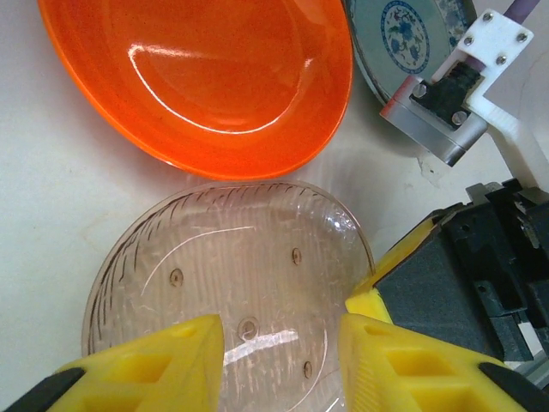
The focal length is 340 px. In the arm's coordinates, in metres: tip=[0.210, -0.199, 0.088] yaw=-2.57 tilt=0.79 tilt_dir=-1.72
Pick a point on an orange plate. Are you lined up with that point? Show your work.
Orange plate: at (232, 89)
Spot straight below the gripper: (194, 298)
Offset right in the image ≈ 0.015 m
Offset up in the image ≈ 0.099 m
Image right, in the arm's axes = (cos(yaw), sin(yaw)) = (cos(-2.57), sin(-2.57)) = (-0.841, -0.541)
Image up, in the arm's axes = (-sin(yaw), cos(yaw)) = (0.541, -0.841)
Move = offset right * image right + offset up * image up = 0.015 * (-0.841, -0.541) + 0.099 * (0.541, -0.841) = (0.041, -0.091) m
Goal = tip + move = (0.210, -0.199) + (0.041, -0.091) = (0.251, -0.290) m
Distance to move = sqrt(0.041^2 + (-0.091)^2) = 0.100 m
Lined up (within 0.02 m)? 0.100 >= 0.02, so no
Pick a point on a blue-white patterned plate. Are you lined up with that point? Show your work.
Blue-white patterned plate: at (407, 38)
Spot straight below the gripper: (194, 298)
Offset right in the image ≈ 0.151 m
Offset up in the image ≈ 0.170 m
Image right, in the arm's axes = (cos(yaw), sin(yaw)) = (cos(-2.57), sin(-2.57)) = (-0.841, -0.541)
Image up, in the arm's axes = (-sin(yaw), cos(yaw)) = (0.541, -0.841)
Move = offset right * image right + offset up * image up = 0.151 * (-0.841, -0.541) + 0.170 * (0.541, -0.841) = (-0.035, -0.225) m
Goal = tip + move = (0.210, -0.199) + (-0.035, -0.225) = (0.175, -0.424) m
Distance to move = sqrt((-0.035)^2 + (-0.225)^2) = 0.228 m
Lined up (within 0.02 m)? 0.228 >= 0.02, so no
